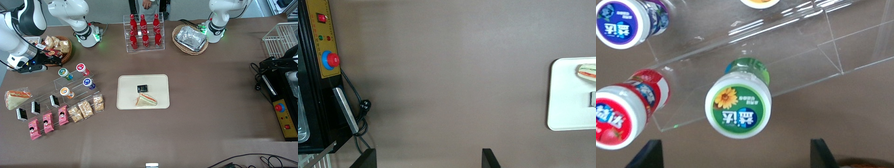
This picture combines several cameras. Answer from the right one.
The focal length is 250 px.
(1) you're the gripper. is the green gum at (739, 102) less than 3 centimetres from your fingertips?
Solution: no
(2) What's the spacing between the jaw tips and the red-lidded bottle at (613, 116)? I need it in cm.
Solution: ~13 centimetres
